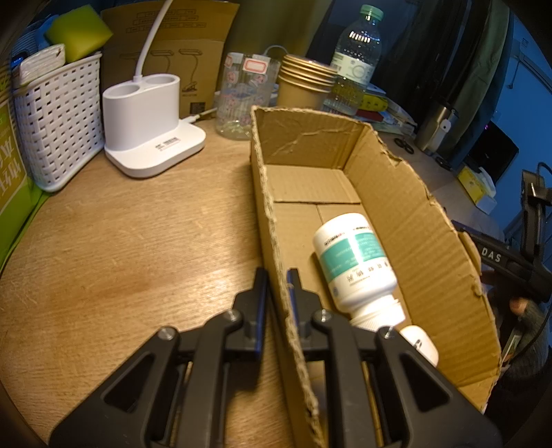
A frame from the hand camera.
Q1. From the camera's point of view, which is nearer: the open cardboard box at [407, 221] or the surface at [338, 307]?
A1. The surface at [338, 307]

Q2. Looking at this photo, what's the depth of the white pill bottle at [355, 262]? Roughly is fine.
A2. 0.11 m

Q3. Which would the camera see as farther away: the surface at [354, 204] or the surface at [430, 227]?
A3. The surface at [354, 204]

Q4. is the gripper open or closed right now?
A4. it's open

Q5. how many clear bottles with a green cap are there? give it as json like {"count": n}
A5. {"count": 1}

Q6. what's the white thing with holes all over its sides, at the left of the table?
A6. a plastic basket

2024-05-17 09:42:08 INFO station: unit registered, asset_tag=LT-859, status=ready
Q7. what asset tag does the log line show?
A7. LT-859

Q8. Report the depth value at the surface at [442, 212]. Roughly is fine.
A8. 0.12 m

